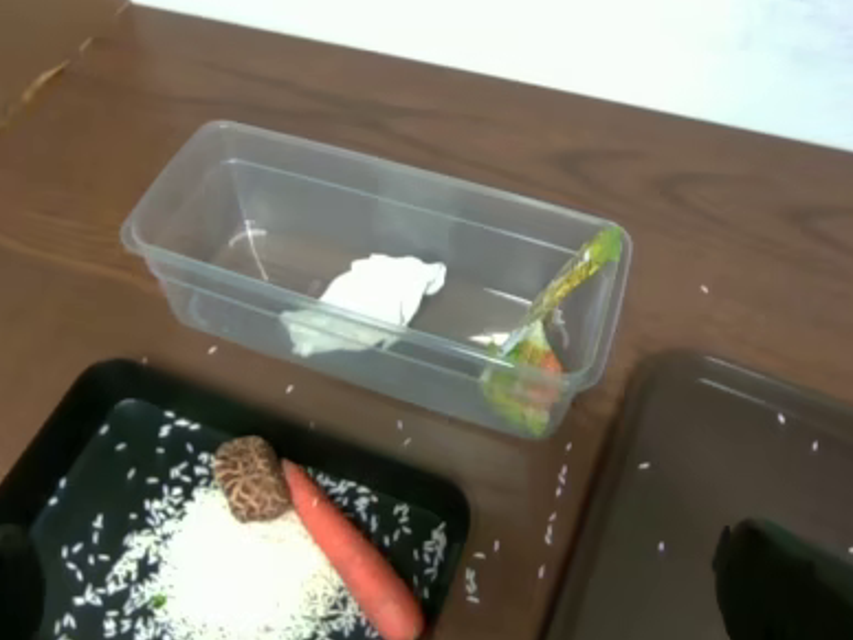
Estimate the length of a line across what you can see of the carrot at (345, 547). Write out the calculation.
Physical size ≈ 13.0 cm
Edge pixels: (284, 465), (414, 639)
Size in pixels = √((414 - 284)² + (639 - 465)²) = 217 px
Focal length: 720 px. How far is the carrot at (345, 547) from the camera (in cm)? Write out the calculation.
Distance = focal length · physical size / size in pixels = 720 · 13.0 / 217 = 43.1 cm
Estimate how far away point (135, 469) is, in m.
0.466
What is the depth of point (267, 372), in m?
0.517
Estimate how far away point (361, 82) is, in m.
0.712
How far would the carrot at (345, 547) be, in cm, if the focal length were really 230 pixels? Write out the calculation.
Distance = focal length · physical size / size in pixels = 230 · 13.0 / 217 = 13.8 cm
